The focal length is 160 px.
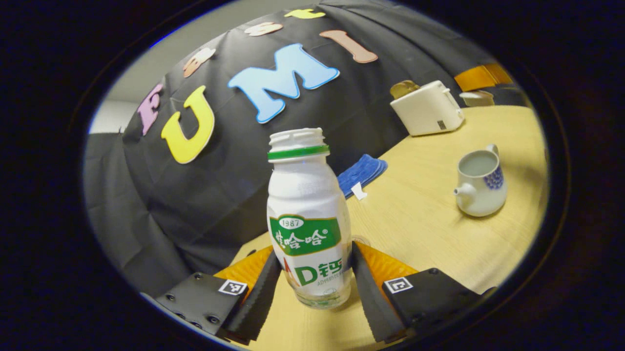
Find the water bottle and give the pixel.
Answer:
[309, 229]

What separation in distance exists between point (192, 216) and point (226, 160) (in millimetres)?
388

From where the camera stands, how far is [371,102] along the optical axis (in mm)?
466

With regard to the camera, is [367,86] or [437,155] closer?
[437,155]

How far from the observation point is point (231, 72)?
42.5 centimetres

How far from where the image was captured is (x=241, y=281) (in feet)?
0.23

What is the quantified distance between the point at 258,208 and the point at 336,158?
35.9 cm

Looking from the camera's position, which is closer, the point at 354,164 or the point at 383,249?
the point at 383,249

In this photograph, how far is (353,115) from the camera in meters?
0.48

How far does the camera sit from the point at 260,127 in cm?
48.6

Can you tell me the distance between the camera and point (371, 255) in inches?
4.03

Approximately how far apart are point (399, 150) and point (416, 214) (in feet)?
1.07

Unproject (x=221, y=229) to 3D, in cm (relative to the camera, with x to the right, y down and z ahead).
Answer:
(-41.2, 25.9, 58.3)

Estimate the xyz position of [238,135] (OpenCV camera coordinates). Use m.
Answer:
(-0.266, -0.175, 0.490)

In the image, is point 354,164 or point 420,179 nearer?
point 420,179

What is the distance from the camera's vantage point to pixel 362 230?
0.25 meters

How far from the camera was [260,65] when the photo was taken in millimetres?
422

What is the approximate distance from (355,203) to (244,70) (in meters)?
0.67
